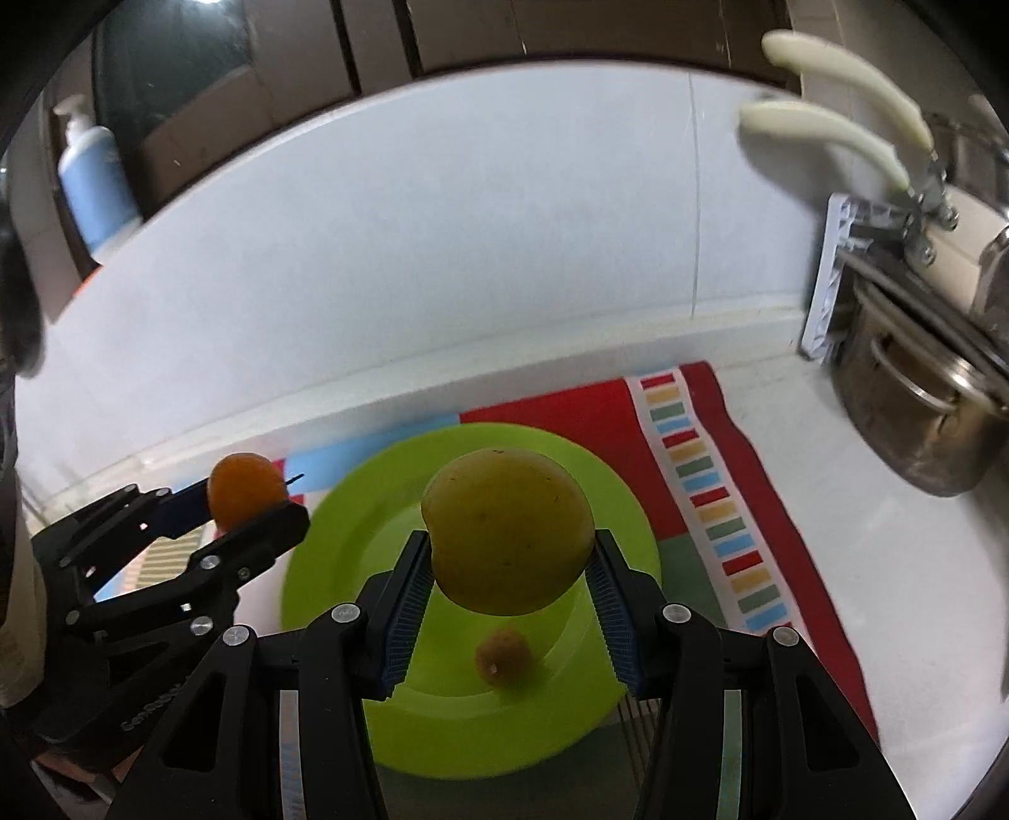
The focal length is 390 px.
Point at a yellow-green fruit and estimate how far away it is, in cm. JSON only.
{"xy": [506, 516], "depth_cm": 9.6}
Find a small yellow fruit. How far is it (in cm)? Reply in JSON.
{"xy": [502, 656], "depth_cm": 15.3}
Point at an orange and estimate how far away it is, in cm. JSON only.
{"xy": [246, 485], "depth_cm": 12.8}
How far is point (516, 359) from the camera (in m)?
0.28
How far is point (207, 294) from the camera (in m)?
0.21
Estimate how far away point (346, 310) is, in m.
0.24
